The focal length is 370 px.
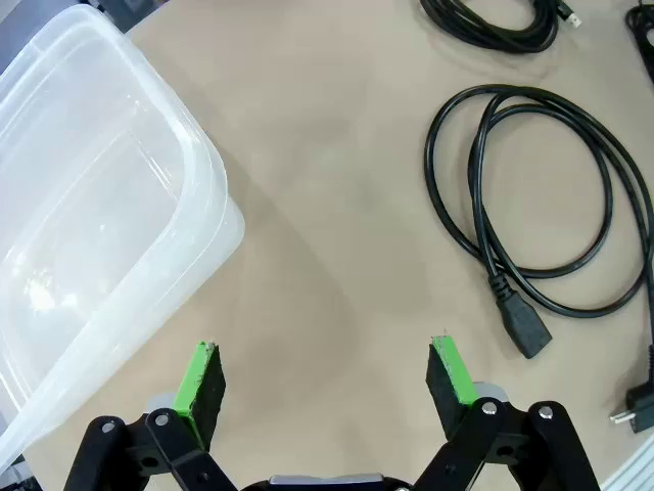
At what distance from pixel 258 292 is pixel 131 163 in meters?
0.147

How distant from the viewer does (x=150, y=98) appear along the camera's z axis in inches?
5.74

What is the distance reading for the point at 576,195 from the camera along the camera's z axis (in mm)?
230

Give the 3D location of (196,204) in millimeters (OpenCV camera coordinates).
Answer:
(-51, -20, 142)

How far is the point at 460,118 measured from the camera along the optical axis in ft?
0.808

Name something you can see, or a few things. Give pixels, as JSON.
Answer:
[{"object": "clear plastic bin", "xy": [93, 226]}]

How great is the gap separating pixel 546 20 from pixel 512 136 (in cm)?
12.5

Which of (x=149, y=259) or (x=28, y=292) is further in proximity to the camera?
(x=28, y=292)

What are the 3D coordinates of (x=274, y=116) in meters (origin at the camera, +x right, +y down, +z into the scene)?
(-0.038, -0.102, 0.262)

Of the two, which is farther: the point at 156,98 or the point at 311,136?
the point at 311,136

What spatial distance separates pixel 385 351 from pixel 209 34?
29.9cm

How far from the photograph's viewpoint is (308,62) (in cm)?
26.5

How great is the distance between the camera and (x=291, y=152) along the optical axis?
0.257 metres

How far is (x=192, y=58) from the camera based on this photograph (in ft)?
0.913

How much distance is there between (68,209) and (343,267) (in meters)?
0.238

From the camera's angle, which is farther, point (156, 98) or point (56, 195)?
point (56, 195)

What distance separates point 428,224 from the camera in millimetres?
241

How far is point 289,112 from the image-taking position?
0.261 meters
